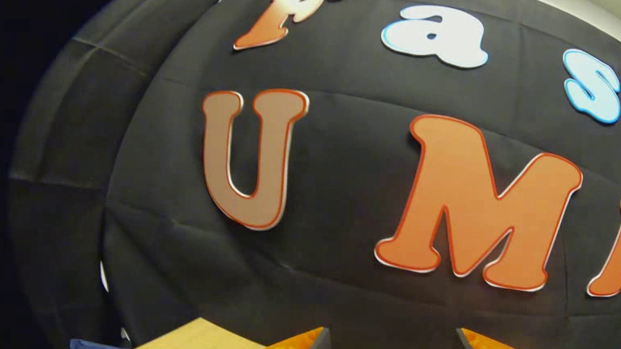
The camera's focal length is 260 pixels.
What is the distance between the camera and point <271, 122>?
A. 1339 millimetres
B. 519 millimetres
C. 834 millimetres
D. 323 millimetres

B

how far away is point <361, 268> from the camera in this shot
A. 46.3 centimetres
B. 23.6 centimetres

A

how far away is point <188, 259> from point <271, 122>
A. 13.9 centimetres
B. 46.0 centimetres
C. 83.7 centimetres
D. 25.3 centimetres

B

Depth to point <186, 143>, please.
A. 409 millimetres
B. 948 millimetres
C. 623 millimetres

C

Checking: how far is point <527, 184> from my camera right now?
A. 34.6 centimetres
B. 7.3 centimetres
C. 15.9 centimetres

A

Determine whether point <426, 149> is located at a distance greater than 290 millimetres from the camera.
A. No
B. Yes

B

